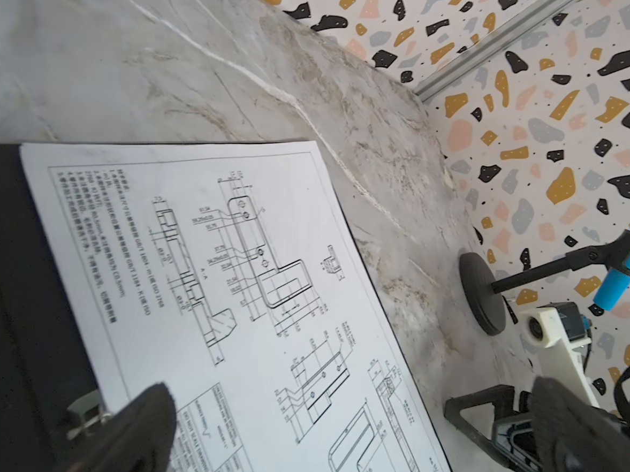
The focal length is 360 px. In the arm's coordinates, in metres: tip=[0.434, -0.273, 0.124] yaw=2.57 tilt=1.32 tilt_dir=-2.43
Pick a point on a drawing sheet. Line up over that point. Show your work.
Drawing sheet: at (223, 300)
Going straight down, the gripper lands at: (152, 459)
Error right in the image ≈ 0.014 m
Error up in the image ≈ 0.071 m
Image right, in the arm's axes = (cos(yaw), sin(yaw)) = (cos(2.57), sin(2.57)) = (-0.841, 0.541)
Image up, in the arm's axes = (-sin(yaw), cos(yaw)) = (-0.541, -0.841)
Move = error right × image right + error up × image up = 0.014 × (-0.841, 0.541) + 0.071 × (-0.541, -0.841) = (-0.050, -0.052) m
Goal = tip + move = (0.434, -0.273) + (-0.050, -0.052) = (0.384, -0.325) m
Distance to move = √((-0.050)² + (-0.052)²) = 0.072 m
Lined up already (within 0.02 m)? 0.072 ≥ 0.02, so no
